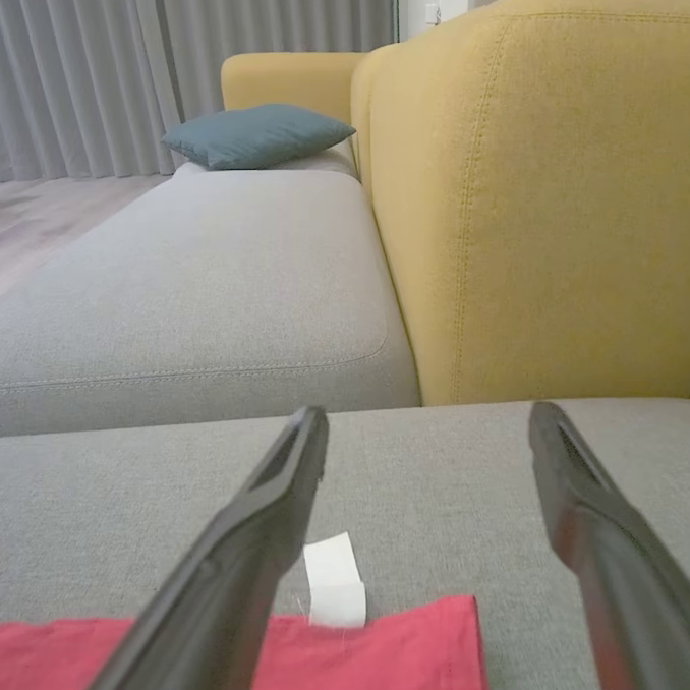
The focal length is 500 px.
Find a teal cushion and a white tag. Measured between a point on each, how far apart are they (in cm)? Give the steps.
Teal cushion: at (257, 133), depth: about 146.6 cm
White tag: at (335, 582), depth: about 25.1 cm
Offset in the image plane: about 93.3 cm
Depth offset = 146.6 - 25.1 = 121.5 cm
Total distance = sqrt(offset in the image plane^2 + depth offset^2) = sqrt(93.3^2 + 121.5^2) = 153.2 cm
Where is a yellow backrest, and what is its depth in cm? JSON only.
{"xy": [563, 196], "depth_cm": 42.5}
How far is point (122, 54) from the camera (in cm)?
294.1
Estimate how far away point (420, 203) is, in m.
0.52
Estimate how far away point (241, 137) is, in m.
1.44
